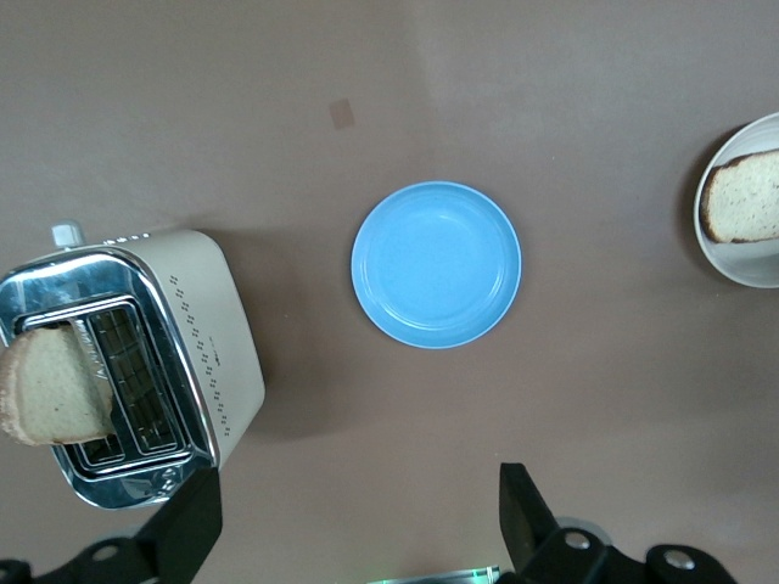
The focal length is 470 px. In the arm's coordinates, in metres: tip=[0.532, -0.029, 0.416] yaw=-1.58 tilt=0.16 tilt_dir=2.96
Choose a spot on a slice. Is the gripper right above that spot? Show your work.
Slice: at (52, 402)
Going straight down, the gripper lands at: (393, 265)
Error right in the image ≈ -0.282 m
Error up in the image ≈ -0.076 m
Image right, in the arm's axes = (cos(yaw), sin(yaw)) = (cos(-1.58), sin(-1.58)) = (-0.009, -1.000)
Image up, in the arm's axes = (-sin(yaw), cos(yaw)) = (1.000, -0.009)
Move = error right × image right + error up × image up = -0.282 × (-0.009, -1.000) + (-0.076) × (1.000, -0.009) = (-0.073, 0.283) m
New position = tip + move = (0.532, -0.029) + (-0.073, 0.283) = (0.459, 0.254) m
Distance to move = √((-0.073)² + 0.283²) = 0.292 m
Lined up (within 0.02 m)? 0.292 ≥ 0.02, so no
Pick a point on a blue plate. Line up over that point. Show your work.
Blue plate: at (436, 256)
Going straight down, the gripper lands at: (393, 265)
Error right in the image ≈ 0.051 m
Error up in the image ≈ 0.010 m
Image right, in the arm's axes = (cos(yaw), sin(yaw)) = (cos(-1.58), sin(-1.58)) = (-0.009, -1.000)
Image up, in the arm's axes = (-sin(yaw), cos(yaw)) = (1.000, -0.009)
Move = error right × image right + error up × image up = 0.051 × (-0.009, -1.000) + 0.010 × (1.000, -0.009) = (0.010, -0.051) m
New position = tip + move = (0.532, -0.029) + (0.010, -0.051) = (0.542, -0.080) m
Distance to move = √(0.010² + (-0.051)²) = 0.052 m
Lined up already (within 0.02 m)? 0.052 ≥ 0.02, so no
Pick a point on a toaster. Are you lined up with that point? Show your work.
Toaster: at (150, 303)
Going straight down, the gripper lands at: (393, 265)
Error right in the image ≈ -0.204 m
Error up in the image ≈ 0.001 m
Image right, in the arm's axes = (cos(yaw), sin(yaw)) = (cos(-1.58), sin(-1.58)) = (-0.009, -1.000)
Image up, in the arm's axes = (-sin(yaw), cos(yaw)) = (1.000, -0.009)
Move = error right × image right + error up × image up = -0.204 × (-0.009, -1.000) + 0.001 × (1.000, -0.009) = (0.003, 0.204) m
New position = tip + move = (0.532, -0.029) + (0.003, 0.204) = (0.535, 0.175) m
Distance to move = √(0.003² + 0.204²) = 0.204 m
Lined up (within 0.02 m)? 0.204 ≥ 0.02, so no
